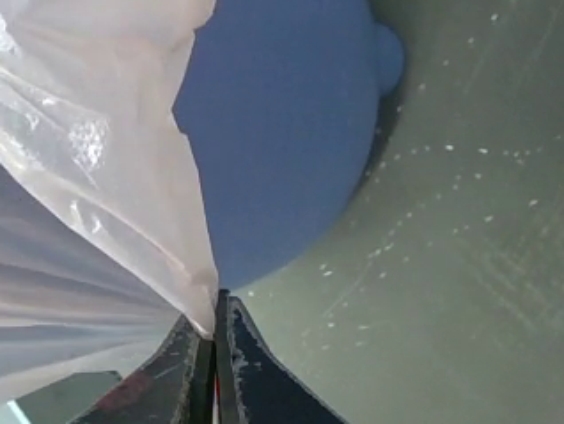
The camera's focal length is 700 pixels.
**Looking at this photo, is the point at (247, 242) or the point at (78, 50) farther from where the picture was taken?**
the point at (247, 242)

**depth of the point at (559, 38)**
28.9 centimeters

**For this image, determine the depth of the point at (375, 87).**
30.9 centimeters

**What's the z-distance of the point at (185, 391) from the camera?**
9.4 centimeters

